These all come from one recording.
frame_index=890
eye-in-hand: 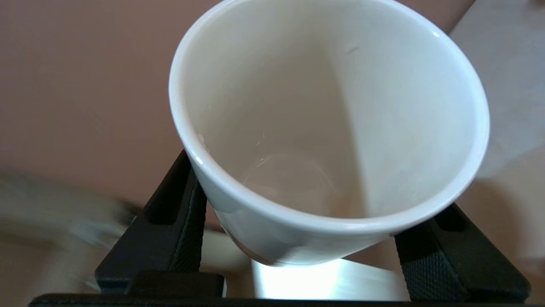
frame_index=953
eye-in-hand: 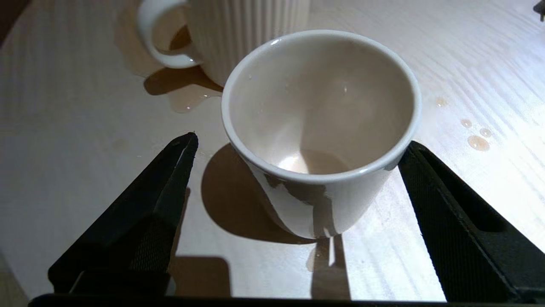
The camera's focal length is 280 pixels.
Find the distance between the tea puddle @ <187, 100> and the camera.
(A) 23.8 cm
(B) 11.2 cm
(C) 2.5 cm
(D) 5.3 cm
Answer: (A)
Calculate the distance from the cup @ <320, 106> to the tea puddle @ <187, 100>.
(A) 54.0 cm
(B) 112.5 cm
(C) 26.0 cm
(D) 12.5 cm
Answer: (D)
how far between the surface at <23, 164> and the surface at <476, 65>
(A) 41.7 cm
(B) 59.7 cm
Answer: (A)
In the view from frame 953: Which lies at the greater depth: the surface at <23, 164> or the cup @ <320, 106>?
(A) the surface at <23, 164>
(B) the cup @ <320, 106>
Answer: (A)
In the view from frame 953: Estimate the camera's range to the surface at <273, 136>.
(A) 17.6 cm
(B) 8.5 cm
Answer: (A)
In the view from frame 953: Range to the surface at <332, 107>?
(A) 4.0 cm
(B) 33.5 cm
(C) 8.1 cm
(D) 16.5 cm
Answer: (D)
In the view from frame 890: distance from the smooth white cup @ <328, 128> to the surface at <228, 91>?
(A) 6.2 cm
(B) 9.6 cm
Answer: (A)
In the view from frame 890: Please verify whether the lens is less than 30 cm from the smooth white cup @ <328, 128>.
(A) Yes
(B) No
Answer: (A)
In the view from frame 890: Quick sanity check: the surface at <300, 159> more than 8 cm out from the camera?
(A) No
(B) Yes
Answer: (B)
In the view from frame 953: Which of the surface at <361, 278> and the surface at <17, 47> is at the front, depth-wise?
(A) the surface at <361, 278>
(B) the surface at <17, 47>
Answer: (A)
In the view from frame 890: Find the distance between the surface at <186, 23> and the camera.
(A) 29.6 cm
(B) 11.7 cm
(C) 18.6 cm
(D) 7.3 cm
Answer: (A)
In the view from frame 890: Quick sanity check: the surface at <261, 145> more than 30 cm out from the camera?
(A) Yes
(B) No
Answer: (B)
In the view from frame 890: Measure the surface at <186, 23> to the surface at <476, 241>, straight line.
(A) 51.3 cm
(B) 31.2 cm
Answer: (B)
